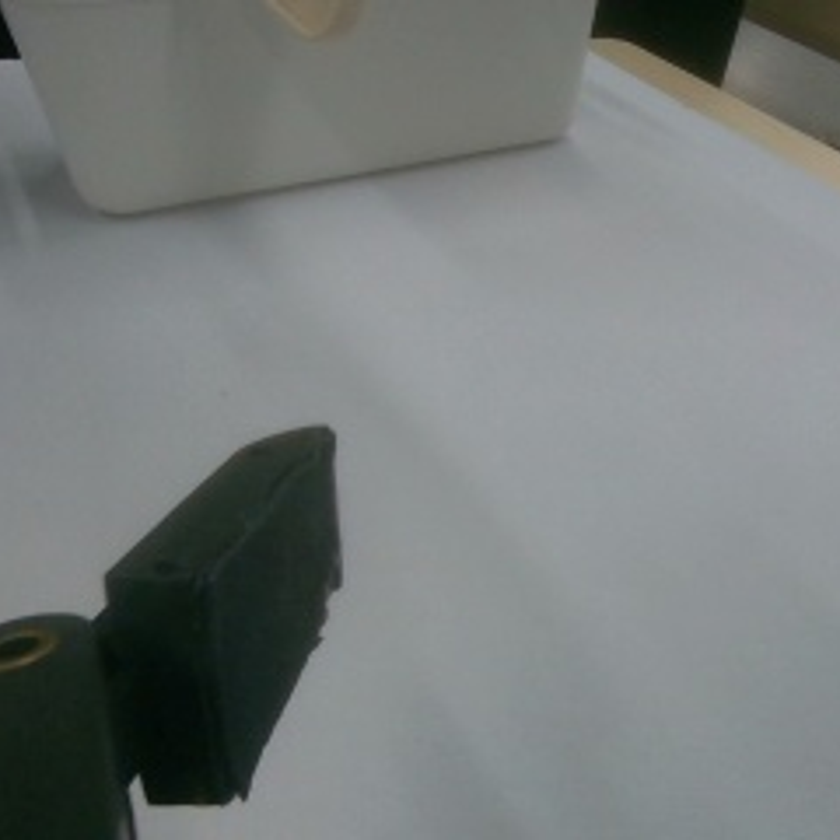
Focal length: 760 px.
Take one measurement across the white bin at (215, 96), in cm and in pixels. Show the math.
Real span ≈ 25.4 cm
Opposite edges: (43, 106), (572, 106)
Span in the image = 572 − 43 = 529 px
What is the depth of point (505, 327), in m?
0.307
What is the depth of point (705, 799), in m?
0.179
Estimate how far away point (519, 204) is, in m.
0.382
